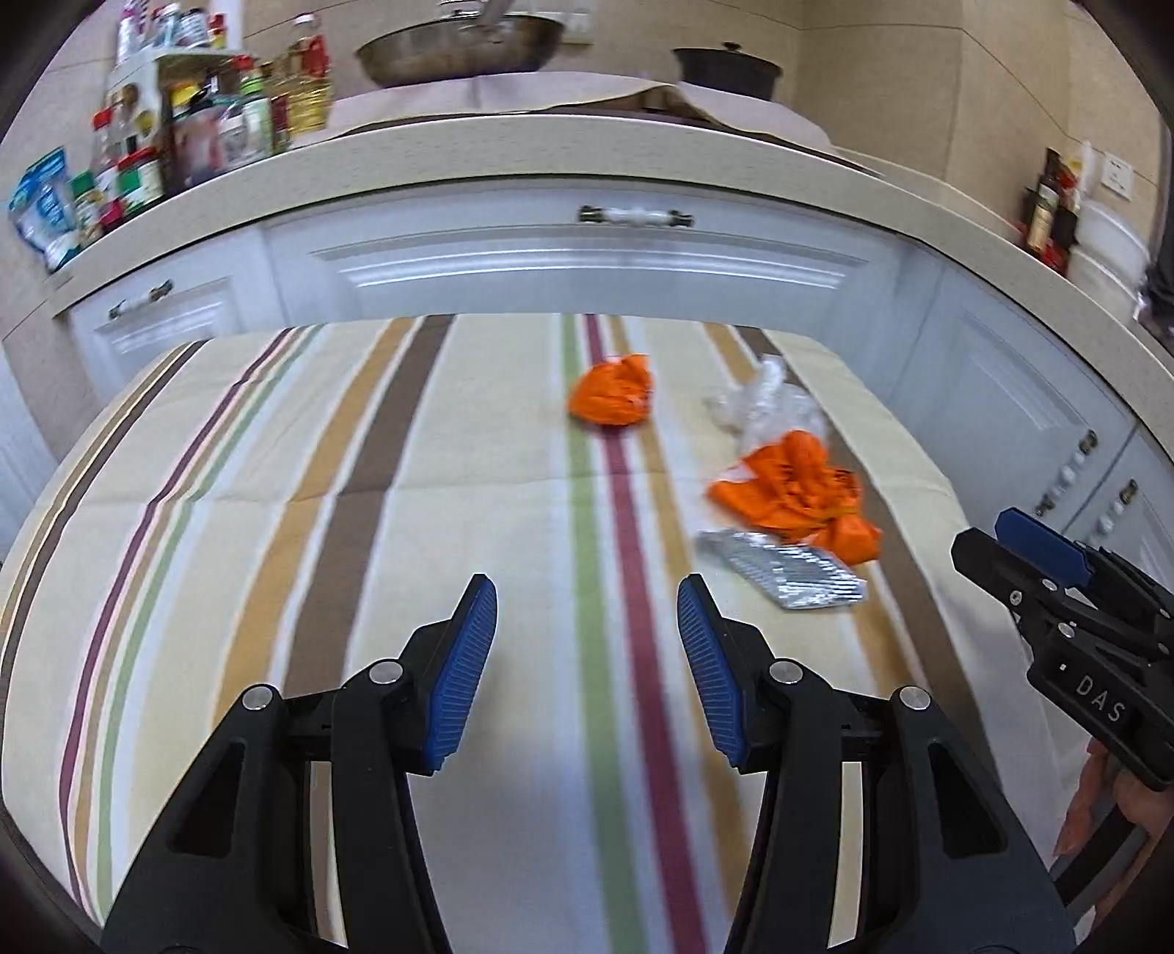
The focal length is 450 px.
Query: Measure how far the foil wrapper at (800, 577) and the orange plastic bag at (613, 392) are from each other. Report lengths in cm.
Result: 13.7 cm
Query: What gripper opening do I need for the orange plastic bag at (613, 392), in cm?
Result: 4.6 cm
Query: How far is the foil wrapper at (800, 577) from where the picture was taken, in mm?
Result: 182 mm
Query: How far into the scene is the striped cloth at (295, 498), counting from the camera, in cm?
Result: 21.5 cm
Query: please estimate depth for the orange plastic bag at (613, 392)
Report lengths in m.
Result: 0.246 m
